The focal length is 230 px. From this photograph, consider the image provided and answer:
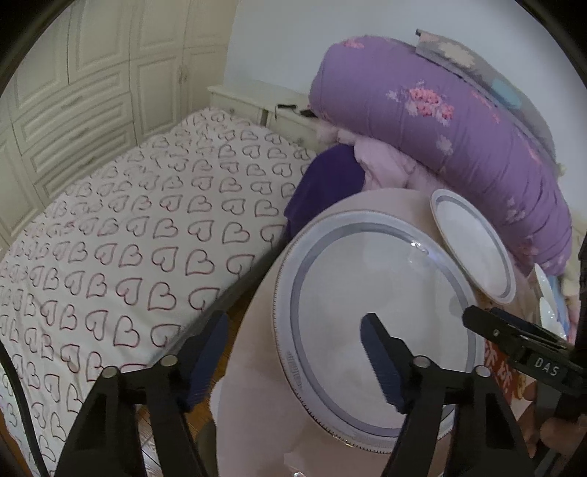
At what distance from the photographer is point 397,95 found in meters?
0.32

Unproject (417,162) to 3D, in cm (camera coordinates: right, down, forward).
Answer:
(26.7, -19.2, 41.3)

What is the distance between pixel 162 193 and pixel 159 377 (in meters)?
0.69

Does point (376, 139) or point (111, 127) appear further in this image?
point (111, 127)

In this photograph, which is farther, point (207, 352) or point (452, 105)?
point (452, 105)

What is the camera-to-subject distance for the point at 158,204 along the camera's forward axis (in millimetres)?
594

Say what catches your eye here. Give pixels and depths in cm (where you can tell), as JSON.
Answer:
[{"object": "heart-print sheet", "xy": [128, 239], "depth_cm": 51.5}, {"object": "worktop", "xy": [257, 385]}]

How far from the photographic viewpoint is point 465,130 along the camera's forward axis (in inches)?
10.84

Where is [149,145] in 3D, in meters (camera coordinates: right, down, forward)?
(-0.564, -0.433, 0.730)

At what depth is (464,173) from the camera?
34.0cm

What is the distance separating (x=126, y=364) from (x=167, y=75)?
1.60m

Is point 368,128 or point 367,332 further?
point 368,128

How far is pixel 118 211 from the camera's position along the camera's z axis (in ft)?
1.79

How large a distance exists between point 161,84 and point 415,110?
153.1cm

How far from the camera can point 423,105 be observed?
0.31m

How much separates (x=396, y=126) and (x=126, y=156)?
0.90 meters

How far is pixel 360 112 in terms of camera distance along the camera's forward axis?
14.52 inches

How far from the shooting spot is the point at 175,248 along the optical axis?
0.54 m
